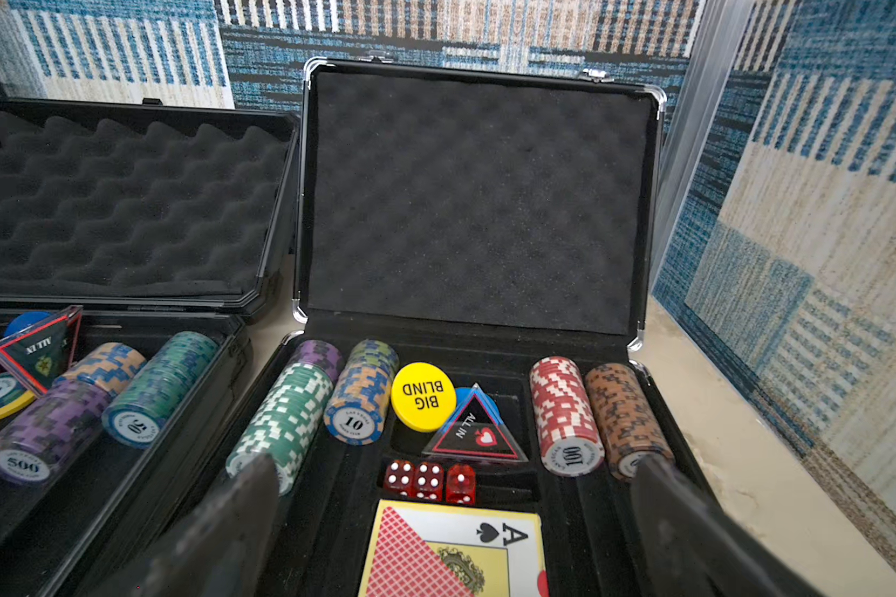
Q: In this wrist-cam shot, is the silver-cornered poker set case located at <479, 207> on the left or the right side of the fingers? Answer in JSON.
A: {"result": "right"}
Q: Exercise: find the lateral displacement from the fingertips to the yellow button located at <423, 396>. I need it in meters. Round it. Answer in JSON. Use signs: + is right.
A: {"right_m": -0.03}
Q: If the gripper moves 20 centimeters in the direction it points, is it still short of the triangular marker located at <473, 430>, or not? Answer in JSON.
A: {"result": false}
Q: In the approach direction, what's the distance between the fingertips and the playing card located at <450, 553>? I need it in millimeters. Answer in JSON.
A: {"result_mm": 47}
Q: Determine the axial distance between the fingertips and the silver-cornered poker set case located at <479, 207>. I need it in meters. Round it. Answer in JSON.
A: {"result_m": 0.25}
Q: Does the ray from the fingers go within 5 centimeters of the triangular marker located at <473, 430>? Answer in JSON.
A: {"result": false}
